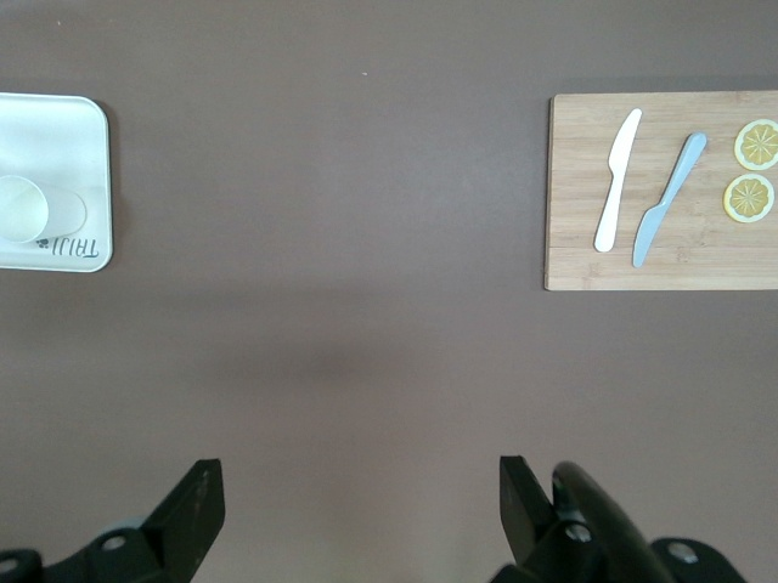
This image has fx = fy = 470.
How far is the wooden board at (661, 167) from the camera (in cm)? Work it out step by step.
Real span ≈ 23.7 cm
Endpoints: (661, 94), (662, 288)
Span in pixels = sqrt((662 - 661)^2 + (288 - 94)^2) = 194 px
Depth = focal length * real span / span in pixels = 470 * 23.7 / 194 = 57.4 cm
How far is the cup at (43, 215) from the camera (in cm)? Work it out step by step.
Real span ≈ 6.1 cm
Endpoints: (43, 184), (43, 237)
Span in pixels = 237 - 184 = 53 px
Depth = focal length * real span / span in pixels = 470 * 6.1 / 53 = 54.1 cm
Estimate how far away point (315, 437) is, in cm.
64.4
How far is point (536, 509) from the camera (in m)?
0.116
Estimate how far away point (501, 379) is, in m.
0.626
